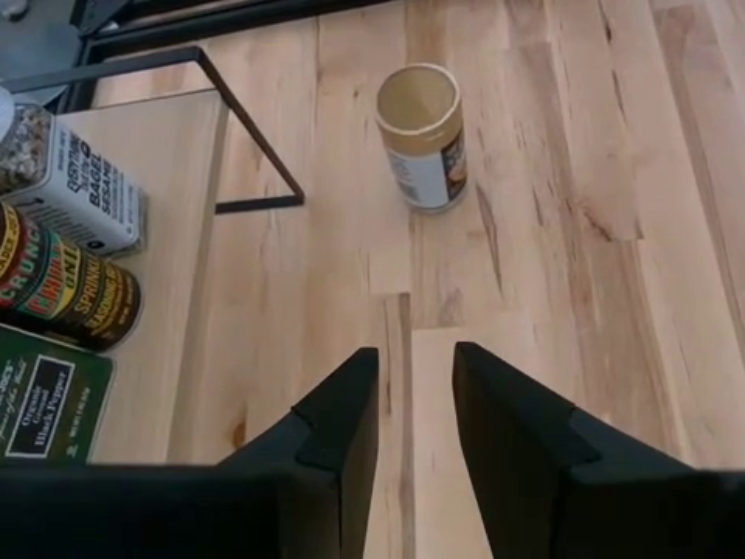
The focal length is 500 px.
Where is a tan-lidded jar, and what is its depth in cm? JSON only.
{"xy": [419, 101], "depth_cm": 33.3}
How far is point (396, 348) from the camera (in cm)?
38.8
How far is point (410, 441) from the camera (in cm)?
36.1
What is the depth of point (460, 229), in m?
0.411
